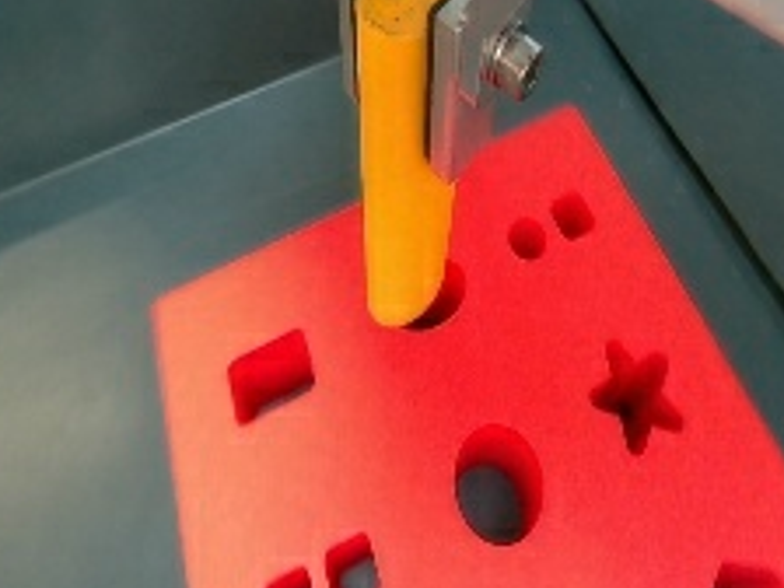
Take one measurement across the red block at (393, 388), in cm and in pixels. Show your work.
Physical size ≈ 24.5 cm
Edge pixels: (166, 388), (740, 388)
Apparent size = 740 − 166 = 574 px
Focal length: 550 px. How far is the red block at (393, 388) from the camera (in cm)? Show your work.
Depth = focal length × physical size ÷ apparent size = 550 × 24.5 ÷ 574 = 23.5 cm
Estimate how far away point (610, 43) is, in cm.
38.2
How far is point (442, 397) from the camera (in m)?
0.232
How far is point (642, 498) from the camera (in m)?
0.211
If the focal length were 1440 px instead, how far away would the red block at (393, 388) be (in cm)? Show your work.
Depth = focal length × physical size ÷ apparent size = 1440 × 24.5 ÷ 574 = 61.5 cm
